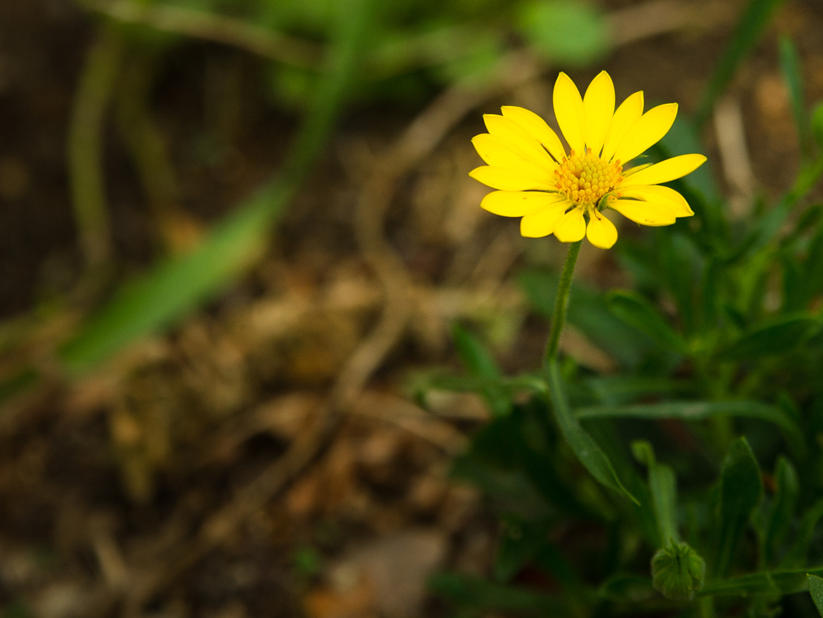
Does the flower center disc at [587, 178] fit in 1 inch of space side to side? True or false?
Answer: true
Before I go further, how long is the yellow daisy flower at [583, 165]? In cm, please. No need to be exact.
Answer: 4 centimetres or so.
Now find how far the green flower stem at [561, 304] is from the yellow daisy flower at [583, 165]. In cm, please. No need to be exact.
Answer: 3 centimetres
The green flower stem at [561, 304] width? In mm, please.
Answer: I'd say 3 millimetres.
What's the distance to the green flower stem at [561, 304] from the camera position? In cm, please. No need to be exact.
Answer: 29 centimetres from the camera.
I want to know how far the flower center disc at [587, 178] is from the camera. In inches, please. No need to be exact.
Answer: I'd say 12 inches.
